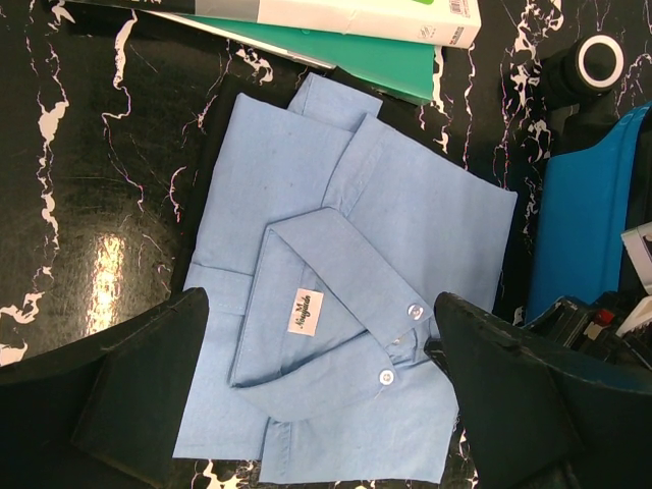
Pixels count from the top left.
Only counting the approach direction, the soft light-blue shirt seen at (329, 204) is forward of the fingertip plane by thirteen centimetres.
